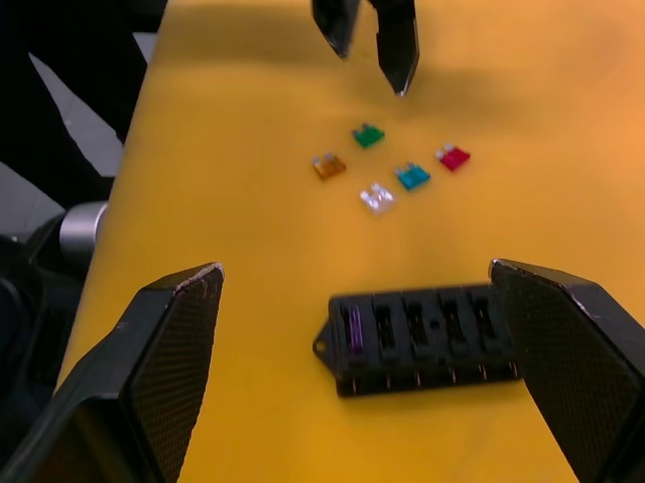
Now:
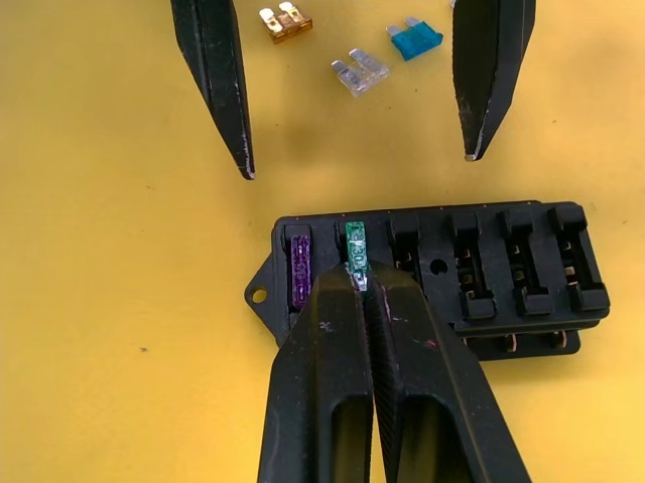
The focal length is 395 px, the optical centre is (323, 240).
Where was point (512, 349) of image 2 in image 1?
[484, 378]
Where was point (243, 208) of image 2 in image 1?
[307, 290]
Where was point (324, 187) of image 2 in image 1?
[358, 276]
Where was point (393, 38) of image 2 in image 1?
[399, 176]
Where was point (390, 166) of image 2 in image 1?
[401, 261]
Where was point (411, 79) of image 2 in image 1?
[412, 203]
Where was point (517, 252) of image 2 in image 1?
[481, 315]
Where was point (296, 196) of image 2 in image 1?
[341, 282]
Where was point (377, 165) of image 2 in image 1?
[392, 261]
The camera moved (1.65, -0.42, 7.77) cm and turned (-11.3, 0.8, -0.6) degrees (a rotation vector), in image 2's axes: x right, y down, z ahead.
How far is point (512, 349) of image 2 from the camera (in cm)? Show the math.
Same point in image 1: (484, 378)
Lens distortion: small
With the camera's turn undone = (484, 378) rotated by (11.3, -0.8, 0.6) degrees = (469, 296)
Parallax in y = 296 - 349 = -53 px
Pixels from centre = 296 - 240 = 56 px
Depth = (focal length · move down - pixels from centre · move ahead) / parallax = (395 · (-0.42) - 56 · 7.77) / (-53) = (-165.9 - 435.12) / (-53) = -601.02 / (-53) = 11.3 cm
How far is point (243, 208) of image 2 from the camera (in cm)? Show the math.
Same point in image 1: (307, 290)
Lens distortion: small
With the camera's turn undone = (307, 290) rotated by (11.3, -0.8, 0.6) degrees = (301, 212)
Parallax in x = 301 - 243 = 58 px
Pixels from centre = 301 - 323 = -22 px
Depth = (focal length · move right - pixels from centre · move ahead) / parallax = (395 · 1.65 - (-22) · 7.77) / 58 = (651.75 - (-170.94)) / 58 = 822.69 / 58 = 14.2 cm
